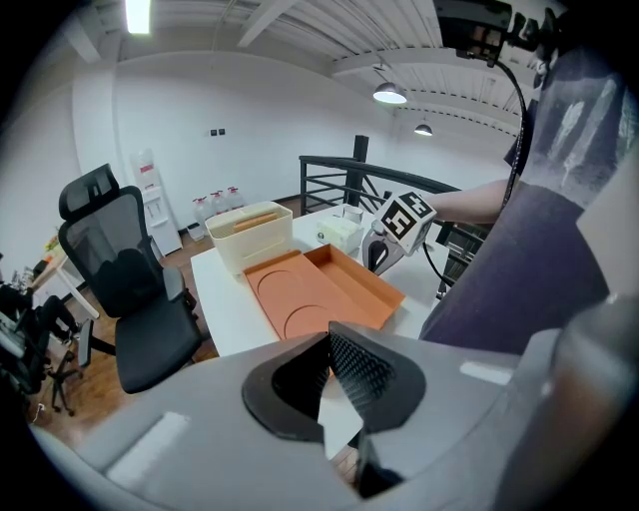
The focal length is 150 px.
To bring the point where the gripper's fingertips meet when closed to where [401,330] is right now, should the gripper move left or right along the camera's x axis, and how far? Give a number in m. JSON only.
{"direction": "right", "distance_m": 0.162}

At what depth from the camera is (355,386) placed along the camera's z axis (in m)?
0.07

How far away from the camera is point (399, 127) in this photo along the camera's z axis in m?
2.49

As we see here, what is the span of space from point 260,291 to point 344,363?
0.21 metres

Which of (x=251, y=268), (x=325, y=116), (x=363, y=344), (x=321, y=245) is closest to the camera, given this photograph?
(x=363, y=344)

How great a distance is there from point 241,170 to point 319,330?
230.5cm

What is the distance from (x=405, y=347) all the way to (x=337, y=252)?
0.33 meters

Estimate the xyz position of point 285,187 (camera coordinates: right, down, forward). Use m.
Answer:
(-0.591, -1.088, 2.300)

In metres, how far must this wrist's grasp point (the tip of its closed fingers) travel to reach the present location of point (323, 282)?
0.18

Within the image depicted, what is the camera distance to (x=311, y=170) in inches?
92.34

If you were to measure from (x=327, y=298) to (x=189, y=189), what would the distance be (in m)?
2.28

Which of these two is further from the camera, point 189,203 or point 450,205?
point 189,203

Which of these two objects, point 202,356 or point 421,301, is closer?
point 421,301

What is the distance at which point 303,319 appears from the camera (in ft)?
0.72

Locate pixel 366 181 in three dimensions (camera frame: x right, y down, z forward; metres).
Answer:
(0.670, -1.071, 2.042)

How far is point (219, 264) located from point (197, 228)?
1.81 m

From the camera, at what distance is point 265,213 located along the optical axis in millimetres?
413

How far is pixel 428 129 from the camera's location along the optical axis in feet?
5.58

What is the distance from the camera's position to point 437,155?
2229mm

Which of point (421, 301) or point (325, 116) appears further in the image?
point (325, 116)

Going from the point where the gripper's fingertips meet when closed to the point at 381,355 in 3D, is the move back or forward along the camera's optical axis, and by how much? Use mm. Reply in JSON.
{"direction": "back", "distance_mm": 48}

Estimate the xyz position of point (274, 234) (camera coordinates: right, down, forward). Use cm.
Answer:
(-11.8, -4.9, 36.4)

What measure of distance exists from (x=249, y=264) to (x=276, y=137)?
7.618 ft

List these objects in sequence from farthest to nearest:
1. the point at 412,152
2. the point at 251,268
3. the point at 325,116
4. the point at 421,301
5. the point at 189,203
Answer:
the point at 412,152, the point at 325,116, the point at 189,203, the point at 421,301, the point at 251,268

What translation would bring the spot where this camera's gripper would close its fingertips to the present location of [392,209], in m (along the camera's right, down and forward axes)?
(0.110, -0.127, 0.119)

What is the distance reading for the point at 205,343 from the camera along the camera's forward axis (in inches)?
31.16

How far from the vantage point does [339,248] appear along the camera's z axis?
1.434 feet
